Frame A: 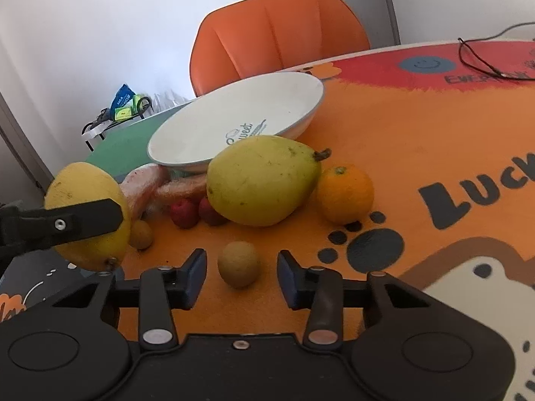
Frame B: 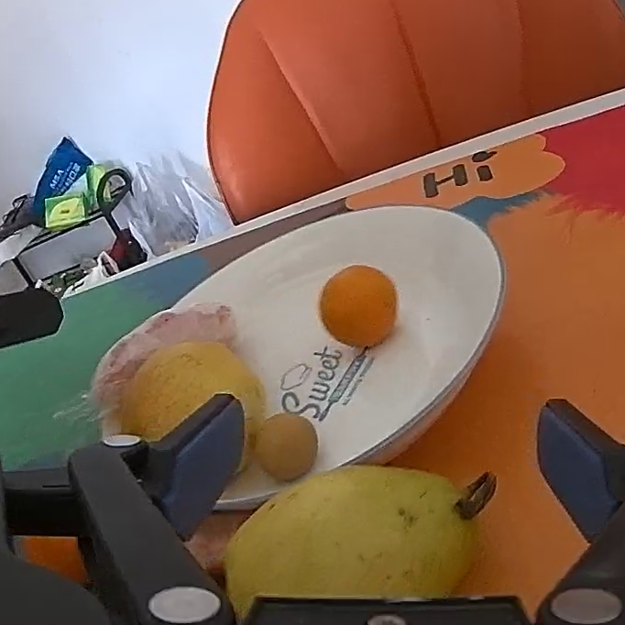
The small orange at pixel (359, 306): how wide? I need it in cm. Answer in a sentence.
My estimate is 3.7 centimeters.
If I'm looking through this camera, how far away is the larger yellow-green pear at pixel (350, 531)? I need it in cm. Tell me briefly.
About 17.5 centimeters.
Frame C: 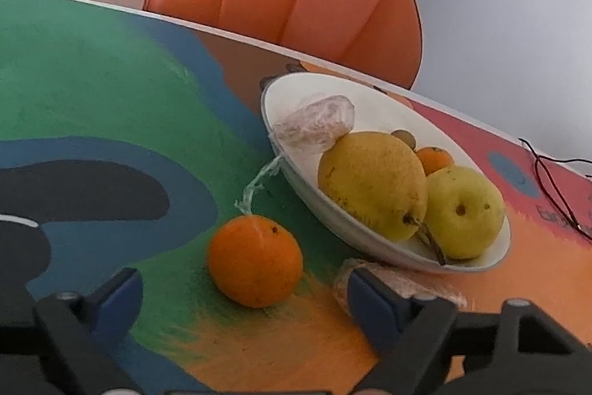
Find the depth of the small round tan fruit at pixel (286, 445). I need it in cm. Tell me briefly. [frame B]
Roughly 26.2 centimeters from the viewpoint.
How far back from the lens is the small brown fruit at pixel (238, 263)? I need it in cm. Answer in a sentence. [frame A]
The small brown fruit at pixel (238, 263) sits about 15.6 centimeters away.
